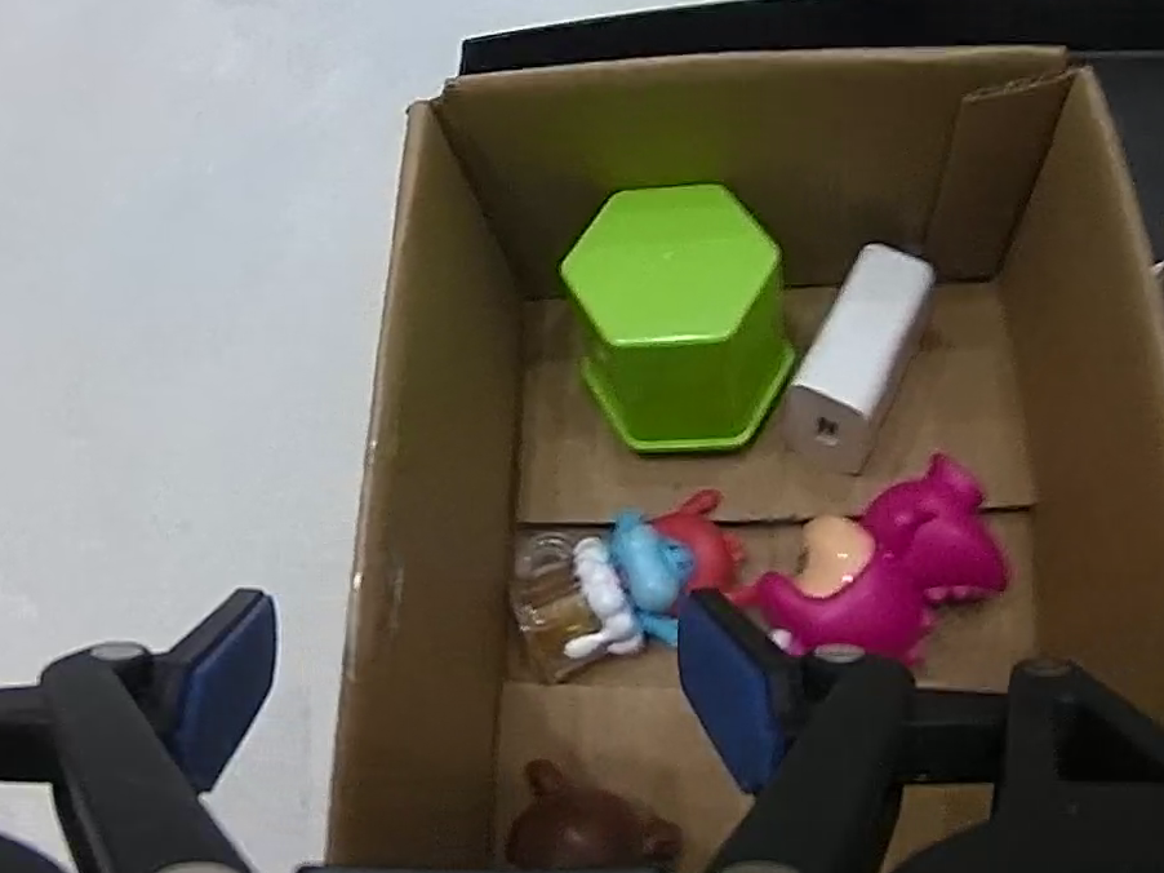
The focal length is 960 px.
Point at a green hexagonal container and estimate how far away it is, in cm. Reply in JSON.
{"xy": [674, 308], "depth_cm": 20.7}
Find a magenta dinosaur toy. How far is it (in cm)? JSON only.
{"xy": [893, 566], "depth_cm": 19.8}
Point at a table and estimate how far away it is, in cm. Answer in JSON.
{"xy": [132, 62], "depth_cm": 41.6}
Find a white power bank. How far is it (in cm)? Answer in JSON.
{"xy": [861, 359], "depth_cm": 20.7}
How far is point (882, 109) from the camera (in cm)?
19.2
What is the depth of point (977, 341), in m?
0.235
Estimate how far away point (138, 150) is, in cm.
38.6
